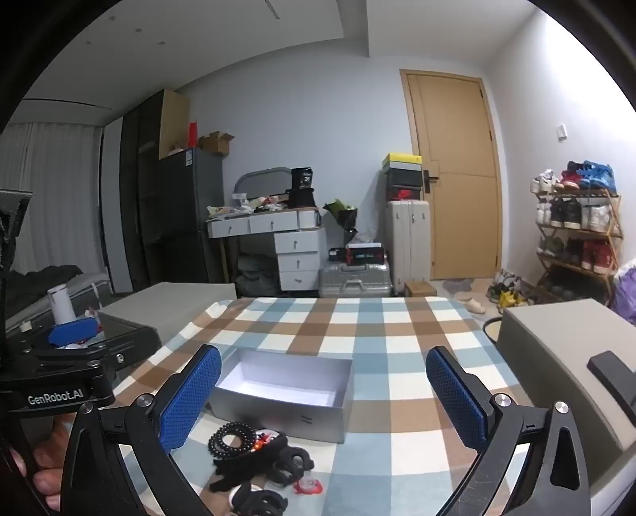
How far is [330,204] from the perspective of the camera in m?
1.921

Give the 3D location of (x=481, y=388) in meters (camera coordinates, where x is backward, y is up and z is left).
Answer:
(-0.070, -0.042, -0.058)

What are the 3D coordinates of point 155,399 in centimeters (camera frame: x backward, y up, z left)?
(-6.2, -4.3, 5.9)

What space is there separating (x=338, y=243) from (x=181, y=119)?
2277 mm

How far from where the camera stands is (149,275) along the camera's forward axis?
2.178 meters

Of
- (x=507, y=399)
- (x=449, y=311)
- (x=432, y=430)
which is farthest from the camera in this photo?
(x=449, y=311)

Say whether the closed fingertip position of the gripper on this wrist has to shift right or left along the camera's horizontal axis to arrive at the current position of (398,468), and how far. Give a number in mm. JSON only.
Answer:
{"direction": "right", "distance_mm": 76}

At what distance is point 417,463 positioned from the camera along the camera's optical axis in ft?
0.634

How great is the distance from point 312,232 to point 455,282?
1404 millimetres

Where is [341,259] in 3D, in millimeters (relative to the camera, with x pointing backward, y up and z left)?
(-1681, 114, -113)

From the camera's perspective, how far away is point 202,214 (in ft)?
6.263

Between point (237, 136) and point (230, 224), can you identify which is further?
point (237, 136)

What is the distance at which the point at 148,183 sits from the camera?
6.255ft

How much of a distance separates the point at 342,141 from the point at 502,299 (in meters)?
1.852

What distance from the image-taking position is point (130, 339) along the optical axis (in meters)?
0.105

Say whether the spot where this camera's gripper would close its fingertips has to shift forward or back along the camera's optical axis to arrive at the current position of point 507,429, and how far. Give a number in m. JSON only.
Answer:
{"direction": "back", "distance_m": 0.081}

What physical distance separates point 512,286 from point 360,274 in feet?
4.228

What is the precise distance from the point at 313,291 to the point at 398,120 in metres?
1.725

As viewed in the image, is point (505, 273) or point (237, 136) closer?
point (505, 273)

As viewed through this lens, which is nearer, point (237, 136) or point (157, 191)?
point (157, 191)

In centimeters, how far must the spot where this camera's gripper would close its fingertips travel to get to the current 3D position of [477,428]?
8.8

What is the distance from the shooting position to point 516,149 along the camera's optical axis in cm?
147.3

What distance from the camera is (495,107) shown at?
1584 millimetres

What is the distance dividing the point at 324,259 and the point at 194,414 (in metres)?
1.860

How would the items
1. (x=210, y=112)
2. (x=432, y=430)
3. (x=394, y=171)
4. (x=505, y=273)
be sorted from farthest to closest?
(x=210, y=112), (x=505, y=273), (x=394, y=171), (x=432, y=430)

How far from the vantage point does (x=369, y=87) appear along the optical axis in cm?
178.9

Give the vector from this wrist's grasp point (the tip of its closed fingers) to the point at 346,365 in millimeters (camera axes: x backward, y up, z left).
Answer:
(-186, -84, -28)
